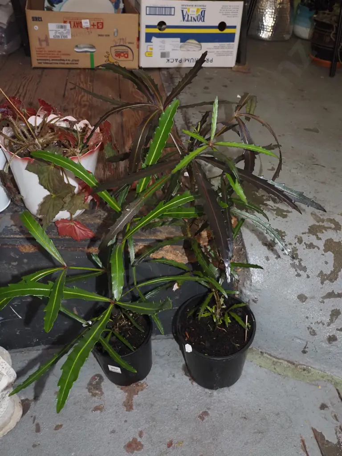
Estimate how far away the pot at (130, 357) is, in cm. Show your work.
Opposite edges: (136, 315), (136, 382)
Physical size ~ 15.2 cm
Size in the image = 382 - 315 = 67 px
Focal length ~ 420 px
Distance from the camera = focal length * physical size / size in the image = 420 * 15.2 / 67 = 95.3 cm
